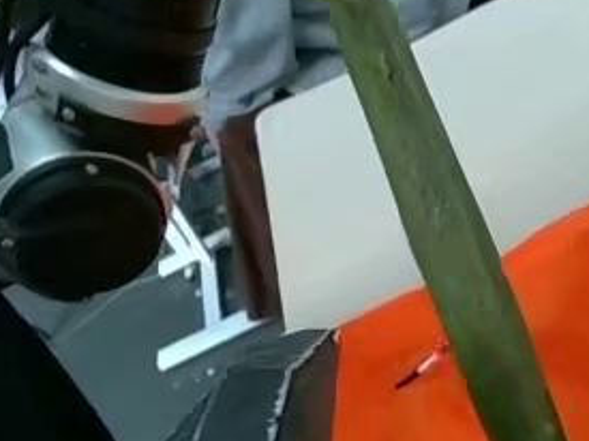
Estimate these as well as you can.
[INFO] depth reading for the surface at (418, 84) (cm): 9.6
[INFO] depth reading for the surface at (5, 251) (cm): 31.4
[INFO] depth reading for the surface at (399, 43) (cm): 10.0
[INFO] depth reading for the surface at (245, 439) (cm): 6.7
